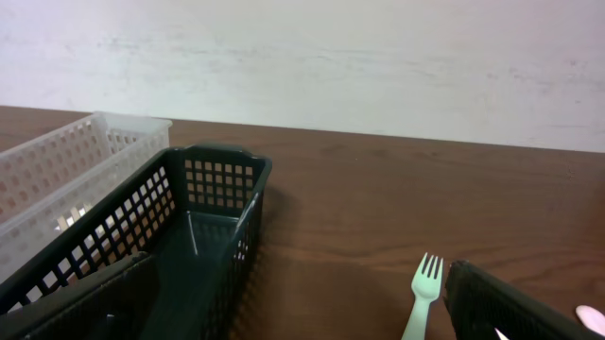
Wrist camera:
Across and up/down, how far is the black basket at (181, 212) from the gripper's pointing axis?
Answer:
Left by 14.6 centimeters and down by 13.3 centimeters.
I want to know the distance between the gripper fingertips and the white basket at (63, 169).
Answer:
Approximately 40.0 centimeters.
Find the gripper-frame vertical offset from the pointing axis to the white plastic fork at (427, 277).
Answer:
Down by 15.7 centimeters.
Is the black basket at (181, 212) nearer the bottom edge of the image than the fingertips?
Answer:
No.
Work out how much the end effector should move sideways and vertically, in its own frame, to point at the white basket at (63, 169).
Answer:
Left by 29.0 centimeters and down by 8.3 centimeters.
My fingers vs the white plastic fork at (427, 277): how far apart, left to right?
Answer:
Right by 12.8 centimeters.
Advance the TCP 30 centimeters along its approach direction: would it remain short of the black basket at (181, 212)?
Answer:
No.
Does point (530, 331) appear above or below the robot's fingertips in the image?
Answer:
Below.
